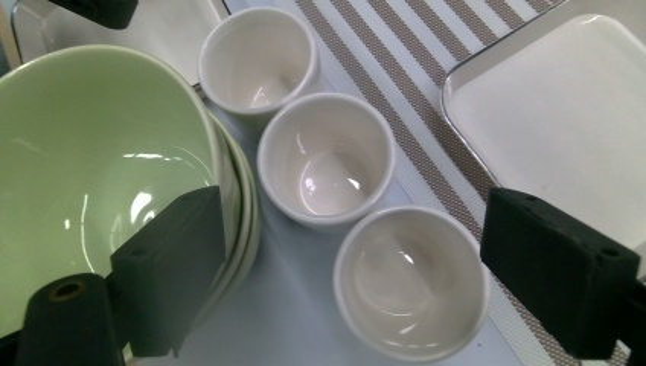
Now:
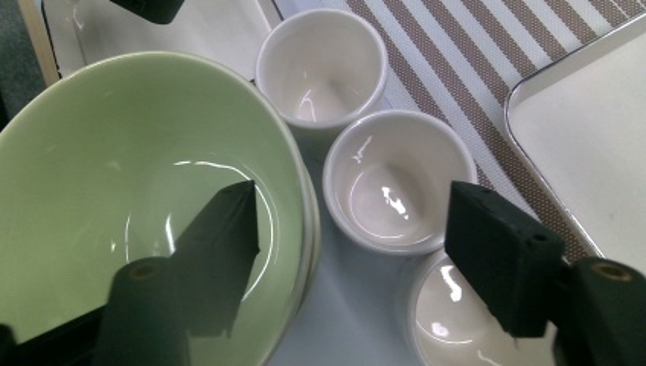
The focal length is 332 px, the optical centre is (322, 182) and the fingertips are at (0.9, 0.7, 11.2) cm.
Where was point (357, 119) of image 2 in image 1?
[288, 103]
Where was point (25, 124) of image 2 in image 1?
out of view
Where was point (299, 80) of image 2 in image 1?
[248, 75]
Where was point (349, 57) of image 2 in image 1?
[290, 50]
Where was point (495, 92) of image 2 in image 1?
[433, 76]
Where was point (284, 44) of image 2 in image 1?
[227, 41]
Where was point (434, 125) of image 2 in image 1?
[356, 102]
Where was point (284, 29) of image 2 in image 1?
[225, 26]
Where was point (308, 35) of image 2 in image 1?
[250, 32]
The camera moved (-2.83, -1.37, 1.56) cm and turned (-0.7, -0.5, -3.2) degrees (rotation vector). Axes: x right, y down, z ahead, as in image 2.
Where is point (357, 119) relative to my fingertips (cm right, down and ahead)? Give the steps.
In image 1: (288, 103)
Lens distortion: small
Corrected for the turn = (288, 103) rotated by (0.7, 0.5, 3.2) degrees = (295, 97)
Shift in x = 295 - 357 = -62 px
Pixels from centre = 295 - 322 = -27 px
Depth = (focal length × move right - pixels from centre × move ahead) / shift = (332 × (-2.83) - (-27) × 1.56) / (-62) = (-939.56 - (-42.12)) / (-62) = -897.44 / (-62) = 14.5 cm
Right of the camera = (x - centre x) × depth / focal length = (357 - 322) × 14.5 / 332 = 1.5 cm
Down from the camera = (y - centre y) × depth / focal length = (119 - 182) × 14.5 / 332 = -2.8 cm
From the fingertips = (right, down, depth) - fingertips = (1.5, -2.8, 14.5) - (0.9, 0.7, 11.2) = (0.6, -3.5, 3.3) cm
If I closed now, would that point be between the fingertips? no
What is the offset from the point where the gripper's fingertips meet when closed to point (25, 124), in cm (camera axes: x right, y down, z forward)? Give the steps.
In image 1: out of view, so can't triangulate
Estimated depth ≈ 12.5 cm
Right of the camera = (x - centre x) × depth / focal length = (25 - 322) × 12.5 / 332 = -11.2 cm
Down from the camera = (y - centre y) × depth / focal length = (124 - 182) × 12.5 / 332 = -2.2 cm
From the fingertips = (right, down, depth) - fingertips = (-11.2, -2.2, 12.5) - (0.9, 0.7, 11.2) = (-12.1, -2.9, 1.3) cm
If I closed now, would that point be between the fingertips? no
